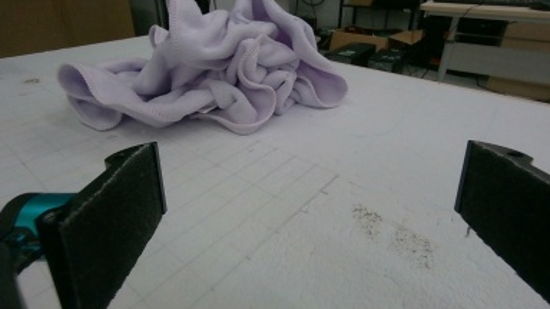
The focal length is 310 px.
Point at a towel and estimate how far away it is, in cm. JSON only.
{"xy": [237, 66], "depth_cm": 27.4}
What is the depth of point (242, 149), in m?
0.256
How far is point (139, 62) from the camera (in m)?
0.354
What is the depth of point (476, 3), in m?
1.306
